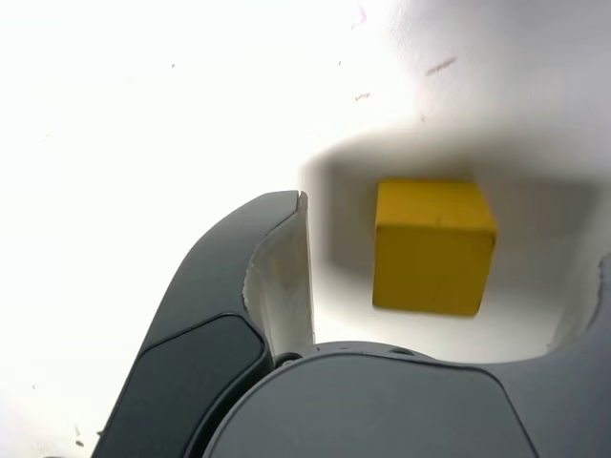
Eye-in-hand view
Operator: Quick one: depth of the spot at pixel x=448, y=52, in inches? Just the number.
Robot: 5.2
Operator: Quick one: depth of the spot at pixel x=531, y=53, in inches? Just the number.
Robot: 5.0
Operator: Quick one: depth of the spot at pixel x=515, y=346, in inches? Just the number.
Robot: 7.7
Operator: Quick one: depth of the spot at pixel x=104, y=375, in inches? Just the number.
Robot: 11.6
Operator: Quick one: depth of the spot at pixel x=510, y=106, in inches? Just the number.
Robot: 5.4
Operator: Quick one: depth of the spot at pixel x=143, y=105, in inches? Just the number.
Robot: 6.5
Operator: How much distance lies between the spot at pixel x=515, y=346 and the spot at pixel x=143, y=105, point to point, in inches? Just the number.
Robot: 8.7
